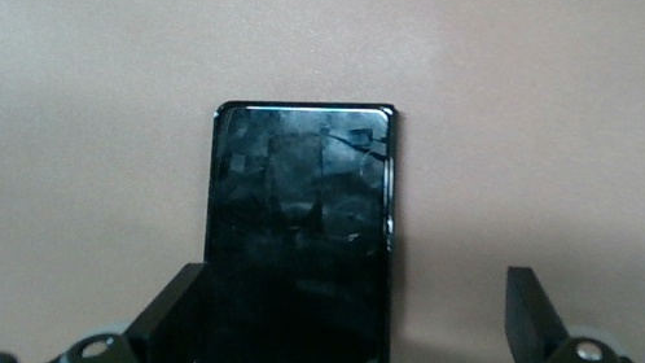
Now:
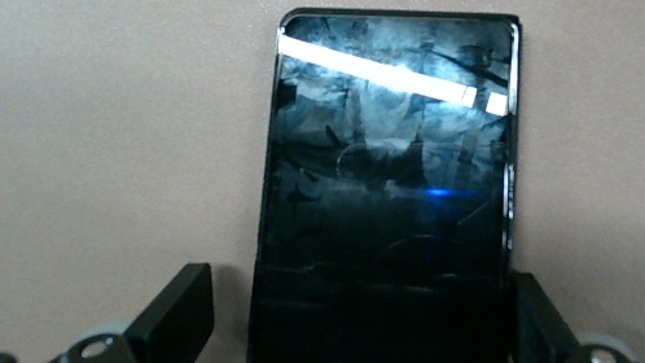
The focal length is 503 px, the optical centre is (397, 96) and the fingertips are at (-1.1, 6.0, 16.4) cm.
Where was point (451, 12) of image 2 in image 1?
[342, 102]
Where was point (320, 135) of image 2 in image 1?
[247, 201]
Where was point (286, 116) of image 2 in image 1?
[221, 186]
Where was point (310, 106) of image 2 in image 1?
[238, 179]
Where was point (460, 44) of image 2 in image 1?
[349, 129]
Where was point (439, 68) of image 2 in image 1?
[333, 147]
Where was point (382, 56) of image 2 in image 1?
[291, 139]
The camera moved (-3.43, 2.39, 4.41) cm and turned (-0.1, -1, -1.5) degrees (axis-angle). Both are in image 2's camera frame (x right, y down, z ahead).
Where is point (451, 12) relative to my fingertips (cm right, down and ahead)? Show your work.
Match in image 1: (342, 102)
Lens distortion: small
Corrected for the turn = (342, 102) rotated by (0.1, 1, 1.5) degrees = (351, 100)
Disparity in x = 351 - 451 = -100 px
Pixels from centre = 351 - 397 = -46 px
Depth = (focal length * move right - pixels from centre * move ahead) / disparity = (503 * (-3.43) - (-46) * 4.41) / (-100) = (-1725.29 - (-202.86)) / (-100) = -1522.43 / (-100) = 15.2 cm
Right of the camera = (x - centre x) * depth / focal length = (451 - 397) * 15.2 / 503 = 1.6 cm
Down from the camera = (y - centre y) * depth / focal length = (12 - 96) * 15.2 / 503 = -2.5 cm
From the fingertips = (right, down, depth) - fingertips = (1.6, -2.5, 15.2) - (-1.1, 6.0, 16.4) = (2.7, -8.5, -1.2) cm
Between the fingers? no
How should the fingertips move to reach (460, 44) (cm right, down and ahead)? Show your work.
Match in image 1: (349, 129)
Lens distortion: small
Corrected for the turn = (349, 129) rotated by (0.1, 1, 1.5) degrees = (357, 127)
Disparity in x = 357 - 460 = -103 px
Pixels from centre = 357 - 397 = -40 px
Depth = (focal length * move right - pixels from centre * move ahead) / disparity = (503 * (-3.43) - (-40) * 4.41) / (-103) = (-1725.29 - (-176.4)) / (-103) = -1548.89 / (-103) = 15.0 cm
Right of the camera = (x - centre x) * depth / focal length = (460 - 397) * 15.0 / 503 = 1.9 cm
Down from the camera = (y - centre y) * depth / focal length = (44 - 96) * 15.0 / 503 = -1.6 cm
From the fingertips = (right, down, depth) - fingertips = (1.9, -1.6, 15.0) - (-1.1, 6.0, 16.4) = (3.0, -7.6, -1.4) cm
Between the fingers? no
